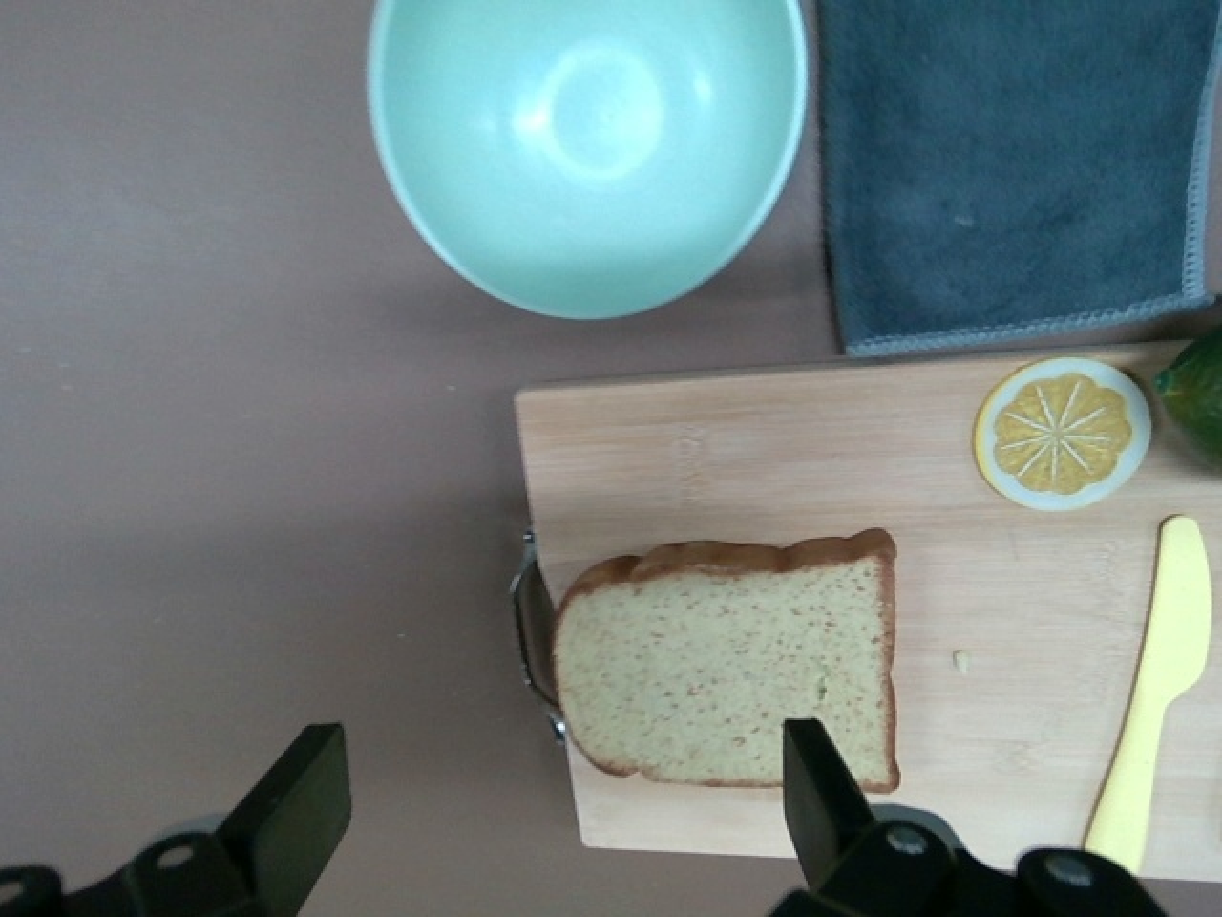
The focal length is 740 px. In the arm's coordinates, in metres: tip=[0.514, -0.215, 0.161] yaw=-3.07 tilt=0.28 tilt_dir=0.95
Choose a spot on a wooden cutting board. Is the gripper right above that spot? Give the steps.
Wooden cutting board: at (783, 457)
Where the gripper would land: (650, 488)
Error right in the image ≈ 0.053 m
Error up in the image ≈ 0.015 m
Image right, in the arm's axes = (cos(yaw), sin(yaw)) = (cos(-3.07), sin(-3.07)) = (-0.997, -0.072)
Image up, in the arm's axes = (-sin(yaw), cos(yaw)) = (0.072, -0.997)
Move = error right × image right + error up × image up = 0.053 × (-0.997, -0.072) + 0.015 × (0.072, -0.997) = (-0.052, -0.019) m
Target = tip + move = (0.514, -0.215) + (-0.052, -0.019) = (0.462, -0.234) m
Length of the move = √((-0.052)² + (-0.019)²) = 0.055 m
Lined up (within 0.02 m)? 0.055 ≥ 0.02, so no
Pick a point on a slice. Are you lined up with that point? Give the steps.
Slice: at (697, 644)
Where the gripper would land: (650, 488)
Error right in the image ≈ 0.022 m
Error up in the image ≈ -0.062 m
Image right, in the arm's axes = (cos(yaw), sin(yaw)) = (cos(-3.07), sin(-3.07)) = (-0.997, -0.072)
Image up, in the arm's axes = (-sin(yaw), cos(yaw)) = (0.072, -0.997)
Move = error right × image right + error up × image up = 0.022 × (-0.997, -0.072) + (-0.062) × (0.072, -0.997) = (-0.026, 0.060) m
Target = tip + move = (0.514, -0.215) + (-0.026, 0.060) = (0.488, -0.155) m
Length of the move = √((-0.026)² + 0.060²) = 0.065 m
Lined up (within 0.02 m)? 0.065 ≥ 0.02, so no
